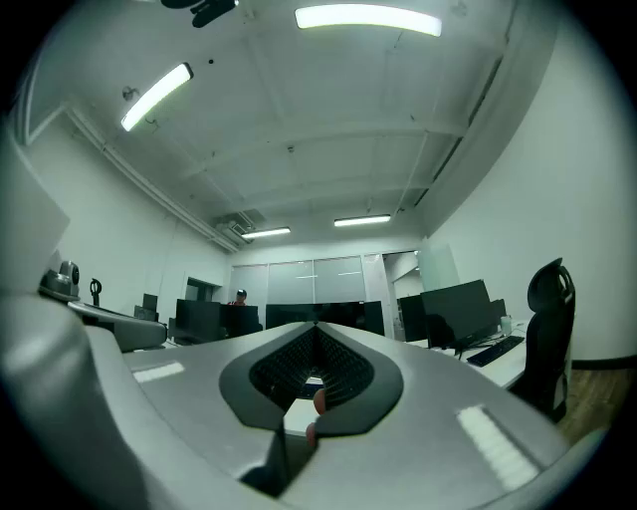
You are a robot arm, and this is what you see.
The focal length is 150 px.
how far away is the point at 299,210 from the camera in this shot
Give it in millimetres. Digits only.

3824

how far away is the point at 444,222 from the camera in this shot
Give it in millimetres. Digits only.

2504

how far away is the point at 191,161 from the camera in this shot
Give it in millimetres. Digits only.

1879

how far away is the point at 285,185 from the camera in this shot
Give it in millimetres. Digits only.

2984

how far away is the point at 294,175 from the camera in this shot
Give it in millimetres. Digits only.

2746

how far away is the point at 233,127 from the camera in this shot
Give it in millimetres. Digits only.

1634

